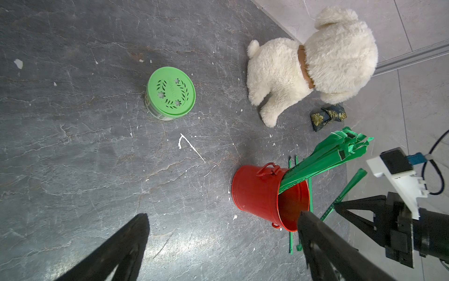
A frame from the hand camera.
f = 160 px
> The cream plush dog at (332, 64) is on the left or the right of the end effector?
right
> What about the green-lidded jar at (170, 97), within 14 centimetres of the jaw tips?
Nope
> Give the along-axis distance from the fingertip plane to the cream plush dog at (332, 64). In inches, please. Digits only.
9.0
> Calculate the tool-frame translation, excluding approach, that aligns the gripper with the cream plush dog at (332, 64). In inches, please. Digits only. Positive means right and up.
7.3, 2.6
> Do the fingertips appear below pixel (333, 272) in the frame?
Nope
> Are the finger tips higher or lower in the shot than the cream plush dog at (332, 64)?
Lower
